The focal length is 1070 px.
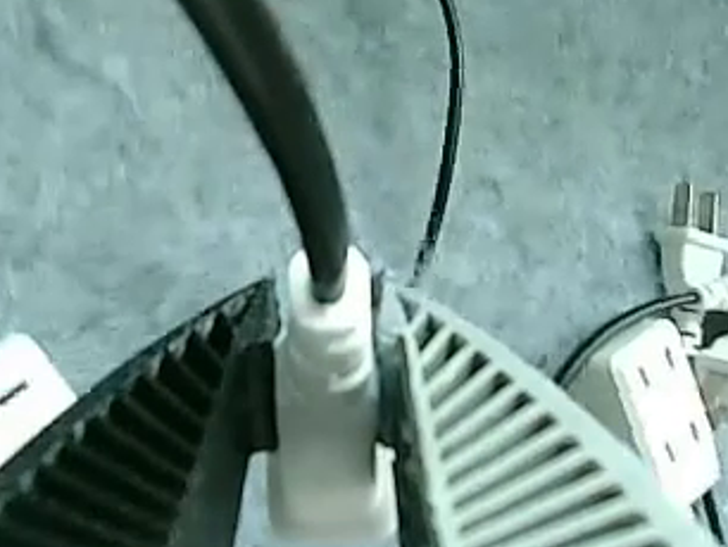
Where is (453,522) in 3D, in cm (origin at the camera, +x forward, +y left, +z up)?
(9.2, -0.7, -2.1)

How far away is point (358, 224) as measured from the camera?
26.8cm

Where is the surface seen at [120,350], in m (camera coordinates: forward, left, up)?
(0.226, 0.051, -0.016)

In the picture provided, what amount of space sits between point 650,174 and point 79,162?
189 mm

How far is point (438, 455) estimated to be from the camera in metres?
0.100

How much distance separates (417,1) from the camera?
29.3cm

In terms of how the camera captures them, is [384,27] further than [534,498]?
Yes

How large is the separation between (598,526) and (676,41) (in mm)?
298

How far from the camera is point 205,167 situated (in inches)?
9.64

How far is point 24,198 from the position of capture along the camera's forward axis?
0.219 m

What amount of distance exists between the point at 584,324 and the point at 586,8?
101 mm

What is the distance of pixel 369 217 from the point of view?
270mm

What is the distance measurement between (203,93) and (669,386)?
15.0cm

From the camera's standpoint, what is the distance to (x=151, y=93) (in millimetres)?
239

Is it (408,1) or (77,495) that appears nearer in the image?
(77,495)

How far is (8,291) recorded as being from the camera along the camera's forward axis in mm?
214

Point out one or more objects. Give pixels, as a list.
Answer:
- white two-prong plug [329, 462]

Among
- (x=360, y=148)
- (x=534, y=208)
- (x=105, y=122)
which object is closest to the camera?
(x=105, y=122)
